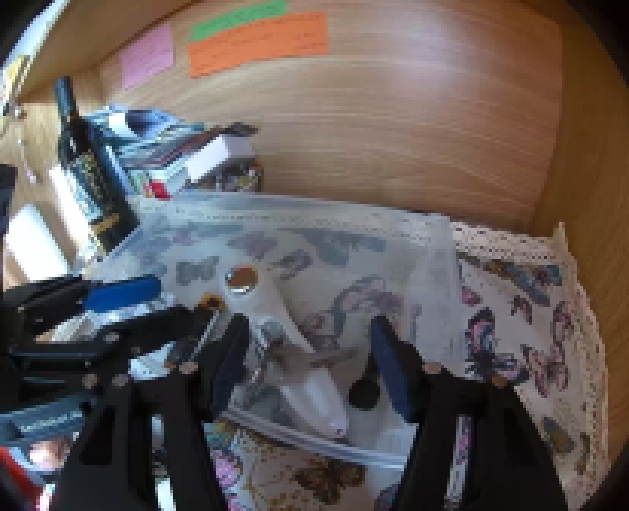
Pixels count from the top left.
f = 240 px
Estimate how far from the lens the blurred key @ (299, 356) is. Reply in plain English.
Looks like 144mm.
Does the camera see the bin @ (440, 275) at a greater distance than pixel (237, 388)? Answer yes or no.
yes
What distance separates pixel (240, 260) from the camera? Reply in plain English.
I'd estimate 246mm.
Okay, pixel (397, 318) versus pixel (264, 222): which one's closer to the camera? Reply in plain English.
Pixel (397, 318), by the look of it.
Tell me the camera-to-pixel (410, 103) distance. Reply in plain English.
223mm, roughly.
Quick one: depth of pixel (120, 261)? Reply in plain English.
252mm from the camera.
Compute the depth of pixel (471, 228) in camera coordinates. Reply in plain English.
Roughly 226mm.
